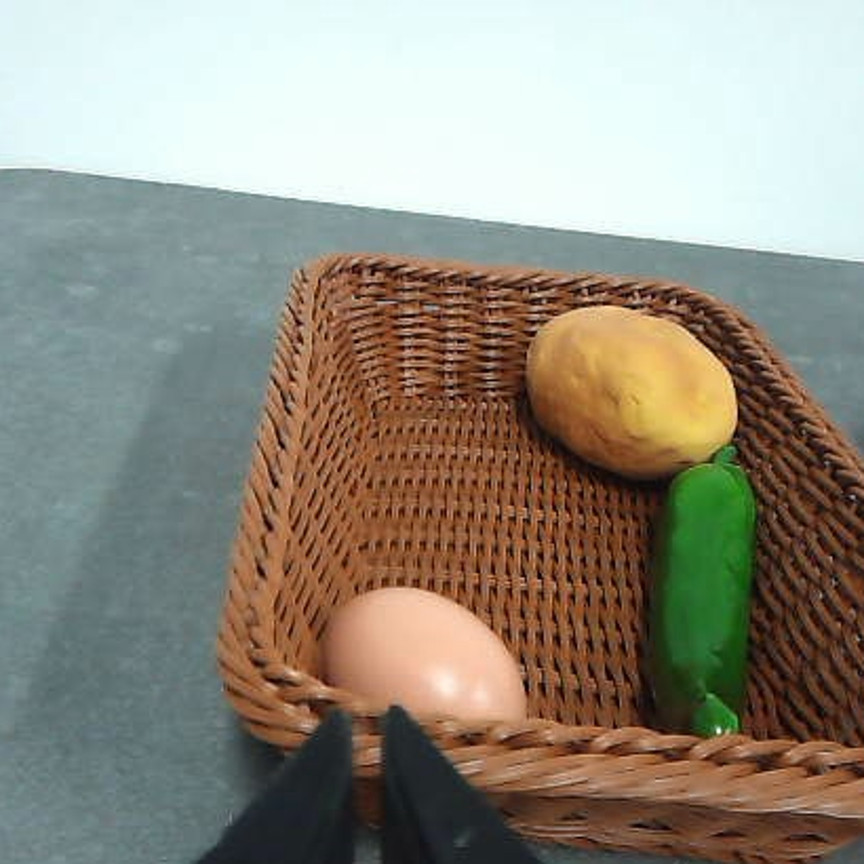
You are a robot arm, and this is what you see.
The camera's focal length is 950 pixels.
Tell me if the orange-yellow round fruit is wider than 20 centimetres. no
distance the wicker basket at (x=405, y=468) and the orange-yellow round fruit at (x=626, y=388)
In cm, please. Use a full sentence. The real-world distance between the wicker basket at (x=405, y=468) and the orange-yellow round fruit at (x=626, y=388) is approximately 9.0 centimetres.
